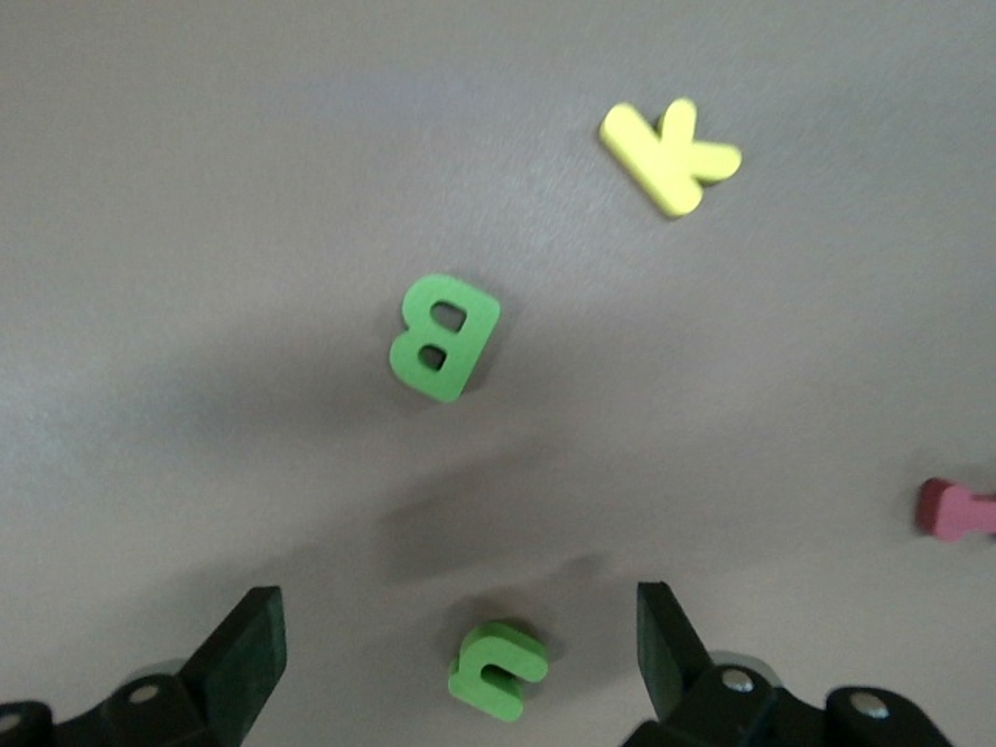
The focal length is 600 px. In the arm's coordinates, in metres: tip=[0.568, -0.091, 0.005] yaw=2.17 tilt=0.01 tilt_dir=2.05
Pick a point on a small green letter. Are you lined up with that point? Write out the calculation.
Small green letter: pixel (498, 669)
Going straight down, the gripper lands at: (463, 576)
Offset right in the image ≈ 0.011 m
Offset up in the image ≈ -0.030 m
Image right, in the arm's axes = (cos(yaw), sin(yaw)) = (cos(2.17), sin(2.17)) = (-0.564, 0.826)
Image up, in the arm's axes = (-sin(yaw), cos(yaw)) = (-0.826, -0.564)
Move = offset right * image right + offset up * image up = 0.011 * (-0.564, 0.826) + (-0.030) * (-0.826, -0.564) = (0.019, 0.026) m
Goal = tip + move = (0.568, -0.091) + (0.019, 0.026) = (0.587, -0.065) m
Length of the move = sqrt(0.019^2 + 0.026^2) = 0.032 m
Lined up (within 0.02 m)? 0.032 >= 0.02, so no
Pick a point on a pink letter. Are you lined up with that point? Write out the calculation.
Pink letter: pixel (953, 508)
Going straight down, the gripper lands at: (463, 576)
Offset right in the image ≈ 0.139 m
Offset up in the image ≈ 0.020 m
Image right, in the arm's axes = (cos(yaw), sin(yaw)) = (cos(2.17), sin(2.17)) = (-0.564, 0.826)
Image up, in the arm's axes = (-sin(yaw), cos(yaw)) = (-0.826, -0.564)
Move = offset right * image right + offset up * image up = 0.139 * (-0.564, 0.826) + 0.020 * (-0.826, -0.564) = (-0.095, 0.104) m
Goal = tip + move = (0.568, -0.091) + (-0.095, 0.104) = (0.473, 0.013) m
Length of the move = sqrt((-0.095)^2 + 0.104^2) = 0.141 m
Lined up (within 0.02 m)? 0.141 >= 0.02, so no
